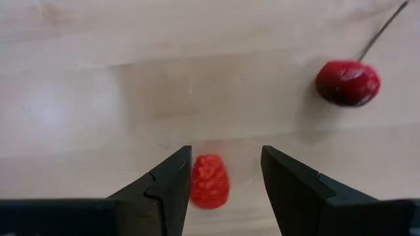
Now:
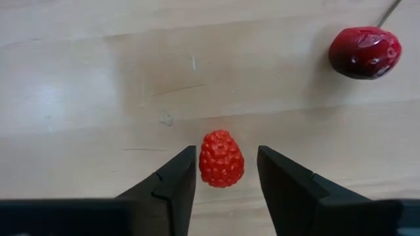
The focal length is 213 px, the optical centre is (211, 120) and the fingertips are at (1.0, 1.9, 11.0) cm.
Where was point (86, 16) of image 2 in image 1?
[92, 47]
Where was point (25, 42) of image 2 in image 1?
[31, 70]
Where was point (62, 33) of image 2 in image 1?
[68, 62]
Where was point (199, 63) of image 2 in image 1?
[196, 90]
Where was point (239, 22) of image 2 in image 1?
[233, 54]
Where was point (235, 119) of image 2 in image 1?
[228, 142]
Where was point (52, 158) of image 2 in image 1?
[53, 179]
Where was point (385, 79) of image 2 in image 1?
[369, 107]
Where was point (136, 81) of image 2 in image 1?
[137, 107]
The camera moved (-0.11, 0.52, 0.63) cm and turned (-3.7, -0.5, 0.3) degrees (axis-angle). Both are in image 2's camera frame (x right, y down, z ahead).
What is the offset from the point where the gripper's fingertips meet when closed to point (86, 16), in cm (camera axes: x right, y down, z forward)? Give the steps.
In image 1: (92, 47)
Lens distortion: small, but there's too little parallax to triangulate reliably
Depth: about 9.0 cm
Right of the camera = (x - centre x) * depth / focal length = (86 - 211) * 9.0 / 213 = -5.3 cm
Down from the camera = (y - centre y) * depth / focal length = (16 - 120) * 9.0 / 213 = -4.4 cm
Offset = (right, down, depth) - fingertips = (-5.3, -4.4, 9.0) - (1.0, 1.9, 11.0) = (-6.3, -6.3, -2.0) cm
Between the fingers? no
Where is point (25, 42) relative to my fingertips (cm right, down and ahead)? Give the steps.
In image 1: (31, 70)
Lens distortion: small
With the camera's turn undone = (31, 70) rotated by (3.7, 0.5, -0.3) degrees = (31, 57)
Shift in y = 57 - 42 = 15 px
Pixels from centre = 57 - 120 = -63 px
Depth = (focal length * move down - pixels from centre * move ahead) / shift = (213 * 0.52 - (-63) * 0.63) / 15 = (110.76 - (-39.69)) / 15 = 150.45 / 15 = 10.0 cm
Right of the camera = (x - centre x) * depth / focal length = (25 - 211) * 10.0 / 213 = -8.7 cm
Down from the camera = (y - centre y) * depth / focal length = (42 - 120) * 10.0 / 213 = -3.7 cm
Offset = (right, down, depth) - fingertips = (-8.7, -3.7, 10.0) - (1.0, 1.9, 11.0) = (-9.7, -5.6, -1.0) cm
Between the fingers? no
